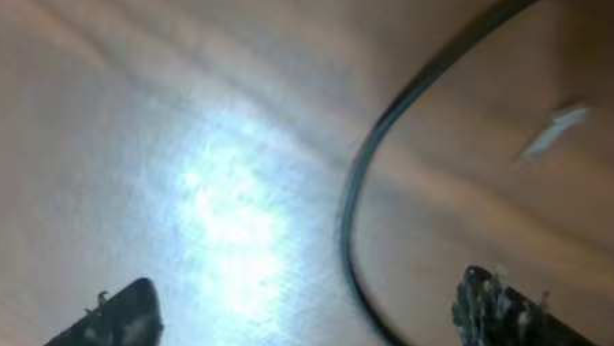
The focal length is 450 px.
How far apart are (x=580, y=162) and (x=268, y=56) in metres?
0.12

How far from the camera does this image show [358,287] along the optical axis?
195 millimetres

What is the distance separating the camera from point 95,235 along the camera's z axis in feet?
0.71

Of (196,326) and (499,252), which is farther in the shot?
(196,326)

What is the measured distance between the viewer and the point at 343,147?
17.6 centimetres

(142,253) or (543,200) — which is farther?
(142,253)

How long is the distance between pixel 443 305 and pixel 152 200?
0.14 m

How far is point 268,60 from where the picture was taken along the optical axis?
0.17 metres

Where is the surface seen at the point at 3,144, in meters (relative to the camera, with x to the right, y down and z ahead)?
(-0.148, -0.014, 0.211)

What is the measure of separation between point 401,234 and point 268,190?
58 millimetres

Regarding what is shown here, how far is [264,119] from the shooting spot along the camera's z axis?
0.18 metres

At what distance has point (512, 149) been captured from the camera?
163 millimetres

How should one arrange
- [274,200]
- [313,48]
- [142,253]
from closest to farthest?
[313,48] < [274,200] < [142,253]

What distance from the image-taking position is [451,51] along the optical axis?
156 millimetres

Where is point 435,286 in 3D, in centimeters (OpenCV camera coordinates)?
(5.3, 4.7, 18.7)

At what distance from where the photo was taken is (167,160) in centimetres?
19.5

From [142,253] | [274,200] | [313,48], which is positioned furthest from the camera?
[142,253]

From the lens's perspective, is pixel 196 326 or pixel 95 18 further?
pixel 196 326

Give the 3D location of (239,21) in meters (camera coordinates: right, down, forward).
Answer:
(-0.026, -0.058, 0.167)

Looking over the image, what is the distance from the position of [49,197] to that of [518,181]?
0.21 metres

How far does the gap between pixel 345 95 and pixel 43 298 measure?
200mm

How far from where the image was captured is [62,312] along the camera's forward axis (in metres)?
0.24

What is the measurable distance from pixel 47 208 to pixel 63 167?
0.088 ft
